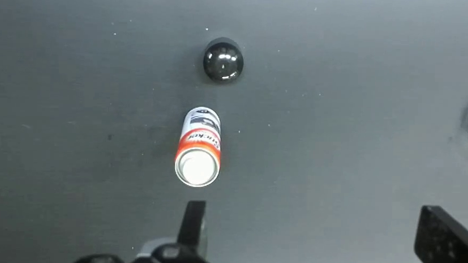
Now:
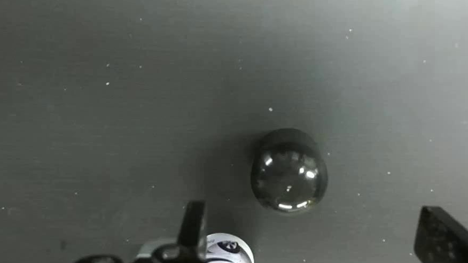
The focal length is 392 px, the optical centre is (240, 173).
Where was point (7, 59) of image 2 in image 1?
[55, 31]
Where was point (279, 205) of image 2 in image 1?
[222, 77]
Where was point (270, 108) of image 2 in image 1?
[206, 28]
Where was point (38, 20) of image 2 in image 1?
[68, 4]
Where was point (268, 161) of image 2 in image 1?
[210, 55]
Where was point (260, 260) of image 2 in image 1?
[222, 119]
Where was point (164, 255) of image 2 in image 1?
on the gripper
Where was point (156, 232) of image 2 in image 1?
[160, 116]
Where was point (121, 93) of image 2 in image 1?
[123, 37]
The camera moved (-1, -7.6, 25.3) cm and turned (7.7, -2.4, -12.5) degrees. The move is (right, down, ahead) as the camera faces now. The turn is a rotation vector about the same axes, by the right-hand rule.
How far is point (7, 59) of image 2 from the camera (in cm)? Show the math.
Same point in image 1: (55, 31)
Lens distortion: small
Corrected for the turn = (55, 31) rotated by (-7.7, 2.4, 12.5) degrees = (109, 57)
Disparity in x = 109 − 7 = 102 px
Pixels from centre = 109 − 240 = -131 px
Depth = (focal length × move right − pixels from centre × move ahead) ÷ disparity = (392 × (-1) − (-131) × 25.3) ÷ 102 = (-392 − (-3314.3)) ÷ 102 = 2922.3 ÷ 102 = 28.7 cm
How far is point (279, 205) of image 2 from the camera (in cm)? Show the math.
Same point in image 1: (222, 77)
Lens distortion: small
Corrected for the turn = (222, 77) rotated by (-7.7, 2.4, 12.5) degrees = (254, 131)
Disparity in y = 131 − 205 = -74 px
Pixels from centre = 131 − 173 = -42 px
Depth = (focal length × move down − pixels from centre × move ahead) ÷ disparity = (392 × (-7.6) − (-42) × 25.3) ÷ (-74) = (-2979.2 − (-1062.6)) ÷ (-74) = -1916.6 ÷ (-74) = 25.9 cm
